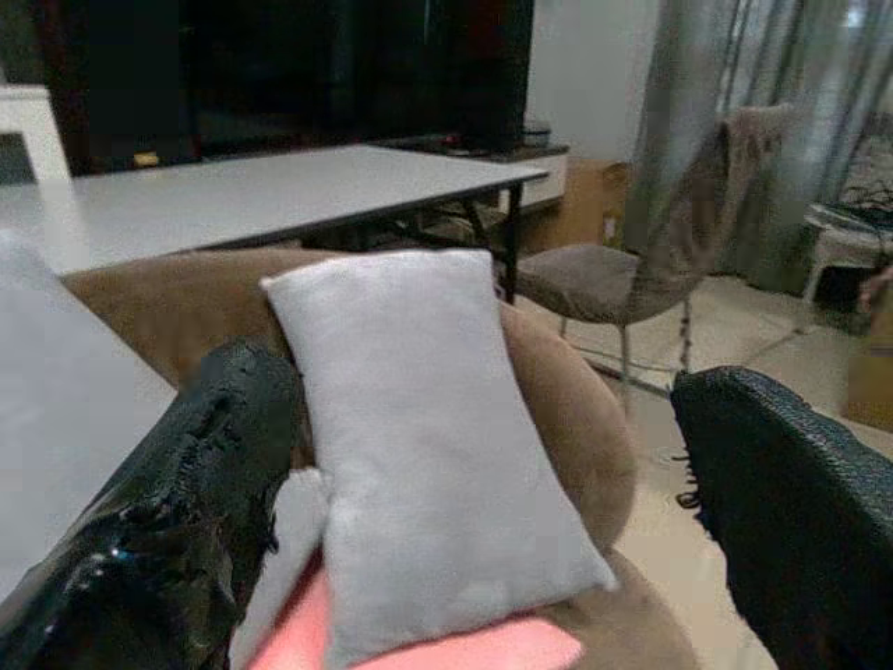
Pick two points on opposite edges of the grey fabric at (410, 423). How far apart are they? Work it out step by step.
Physical size: about 38.3 cm
Opposite edges: (360, 256), (472, 628)
Apparent size = sqrt((472 - 360)^2 + (628 - 256)^2) = 388 px
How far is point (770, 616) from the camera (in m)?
0.076
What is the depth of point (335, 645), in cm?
44.6
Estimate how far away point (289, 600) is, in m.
0.484
